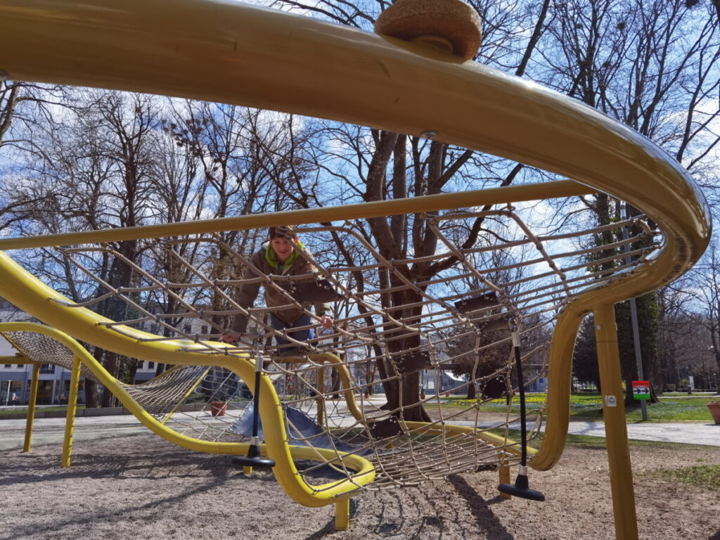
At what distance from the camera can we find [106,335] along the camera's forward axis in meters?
2.79

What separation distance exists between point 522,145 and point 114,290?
1820 mm

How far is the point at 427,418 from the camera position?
27.0 feet

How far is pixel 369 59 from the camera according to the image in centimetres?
59

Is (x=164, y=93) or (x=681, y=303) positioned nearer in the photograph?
(x=164, y=93)

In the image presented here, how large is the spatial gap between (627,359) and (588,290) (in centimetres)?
1358

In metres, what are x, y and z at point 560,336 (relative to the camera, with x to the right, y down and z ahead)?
(0.83, 0.27, 2.12)

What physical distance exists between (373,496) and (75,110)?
11893 mm

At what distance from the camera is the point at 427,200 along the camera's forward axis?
120 centimetres

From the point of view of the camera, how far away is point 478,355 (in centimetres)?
235

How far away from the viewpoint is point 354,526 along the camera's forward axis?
305 centimetres

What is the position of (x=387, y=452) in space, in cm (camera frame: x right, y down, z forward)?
(18, 118, 331)

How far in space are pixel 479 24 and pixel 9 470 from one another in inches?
235

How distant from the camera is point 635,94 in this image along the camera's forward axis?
10039 mm

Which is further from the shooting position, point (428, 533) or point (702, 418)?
point (702, 418)

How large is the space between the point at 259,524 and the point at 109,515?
1.02 meters

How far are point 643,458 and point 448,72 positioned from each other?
5656mm

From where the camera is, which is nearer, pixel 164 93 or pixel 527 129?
pixel 164 93

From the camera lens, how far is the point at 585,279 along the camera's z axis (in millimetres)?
1766

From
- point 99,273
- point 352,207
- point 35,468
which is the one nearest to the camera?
point 352,207

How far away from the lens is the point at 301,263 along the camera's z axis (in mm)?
3100

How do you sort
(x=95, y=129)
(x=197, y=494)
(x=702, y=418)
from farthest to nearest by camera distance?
(x=95, y=129) > (x=702, y=418) > (x=197, y=494)

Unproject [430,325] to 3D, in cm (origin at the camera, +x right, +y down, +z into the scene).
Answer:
(37, 29, 266)
